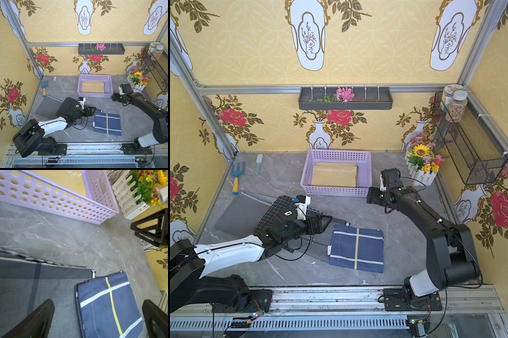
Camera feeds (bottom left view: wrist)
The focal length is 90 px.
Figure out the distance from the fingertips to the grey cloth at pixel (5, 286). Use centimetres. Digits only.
12.4
